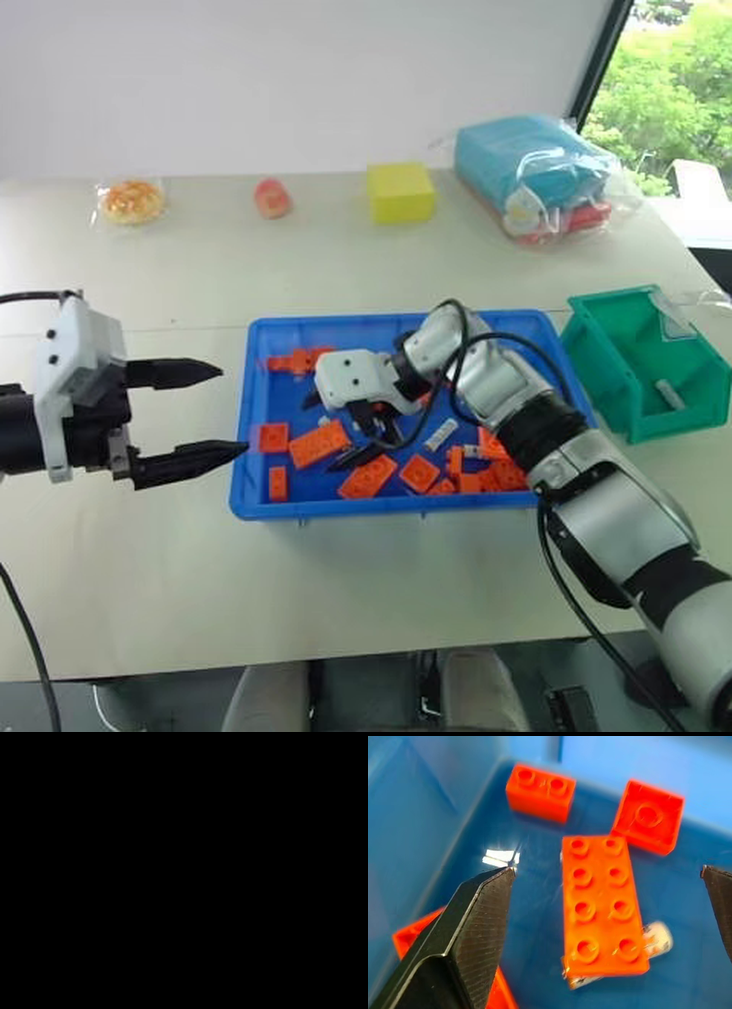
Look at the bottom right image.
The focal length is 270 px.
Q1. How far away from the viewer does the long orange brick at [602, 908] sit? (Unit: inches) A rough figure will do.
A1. The depth is 5 inches.

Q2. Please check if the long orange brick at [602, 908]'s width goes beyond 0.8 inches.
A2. Yes

